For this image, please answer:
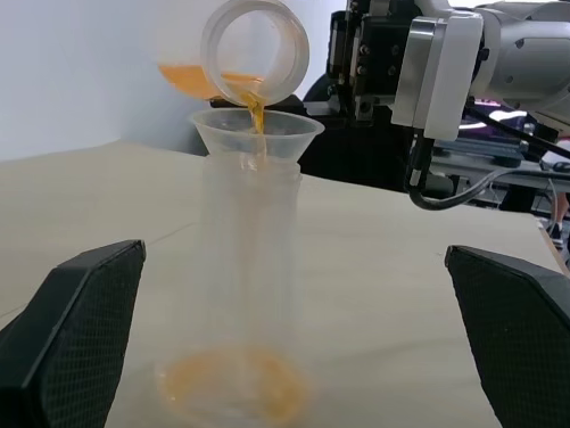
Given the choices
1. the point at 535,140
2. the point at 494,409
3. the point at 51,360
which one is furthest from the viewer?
the point at 535,140

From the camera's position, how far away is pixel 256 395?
24.7cm

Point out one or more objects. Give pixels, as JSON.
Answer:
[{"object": "funnel", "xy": [253, 138]}]

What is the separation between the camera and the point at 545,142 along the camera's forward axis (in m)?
0.322

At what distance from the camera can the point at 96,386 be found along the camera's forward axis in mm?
70

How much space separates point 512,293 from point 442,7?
191mm

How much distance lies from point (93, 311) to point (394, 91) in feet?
0.651

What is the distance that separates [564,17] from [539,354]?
0.252m

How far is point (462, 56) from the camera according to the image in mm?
203

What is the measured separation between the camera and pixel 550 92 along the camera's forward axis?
26.5cm

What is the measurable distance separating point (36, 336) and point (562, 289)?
0.261 ft

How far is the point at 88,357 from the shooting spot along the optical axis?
68mm

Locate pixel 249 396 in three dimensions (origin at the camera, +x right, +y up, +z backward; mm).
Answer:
(-20, -102, -245)

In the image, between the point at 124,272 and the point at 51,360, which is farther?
the point at 124,272

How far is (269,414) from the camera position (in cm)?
23.7

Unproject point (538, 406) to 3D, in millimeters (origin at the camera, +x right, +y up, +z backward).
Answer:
(39, -30, -68)

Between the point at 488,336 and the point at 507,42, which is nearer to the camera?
the point at 488,336

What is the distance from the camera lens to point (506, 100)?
26.5cm
